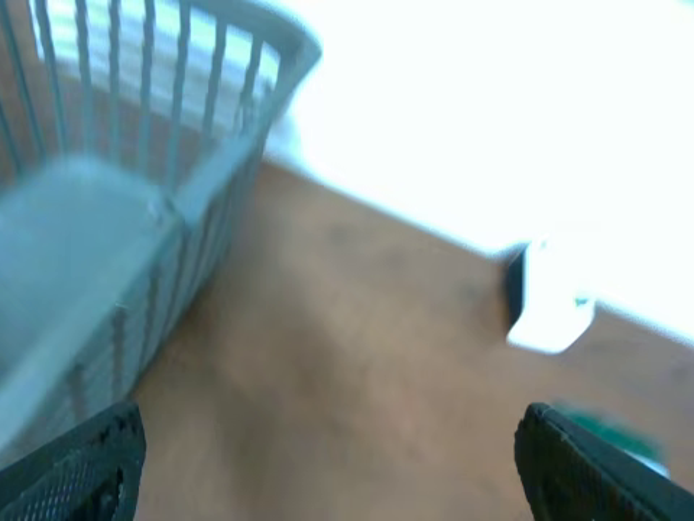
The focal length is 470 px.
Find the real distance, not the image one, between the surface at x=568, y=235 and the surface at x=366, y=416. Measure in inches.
15.6 inches
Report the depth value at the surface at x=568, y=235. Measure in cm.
67.6 centimetres
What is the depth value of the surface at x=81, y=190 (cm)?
53.3 centimetres
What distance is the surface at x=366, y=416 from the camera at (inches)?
19.7 inches
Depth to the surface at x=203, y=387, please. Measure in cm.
46.3 centimetres
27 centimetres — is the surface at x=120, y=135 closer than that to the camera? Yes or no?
no
